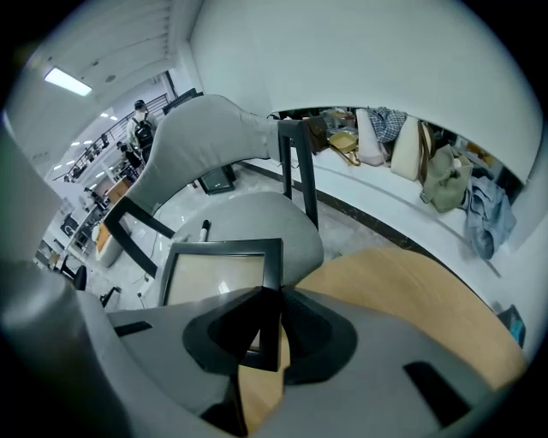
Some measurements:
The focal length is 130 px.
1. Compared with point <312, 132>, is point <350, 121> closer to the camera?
No
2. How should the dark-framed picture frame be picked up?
Grip it firmly by an edge of its frame and keep pressure off the flat middle panel.
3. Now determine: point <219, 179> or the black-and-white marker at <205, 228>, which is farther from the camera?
Point <219, 179>
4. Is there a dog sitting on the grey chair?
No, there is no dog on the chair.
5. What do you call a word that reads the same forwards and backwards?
A palindrome
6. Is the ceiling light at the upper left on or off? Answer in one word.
On
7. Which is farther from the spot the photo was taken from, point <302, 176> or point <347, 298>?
Point <302, 176>
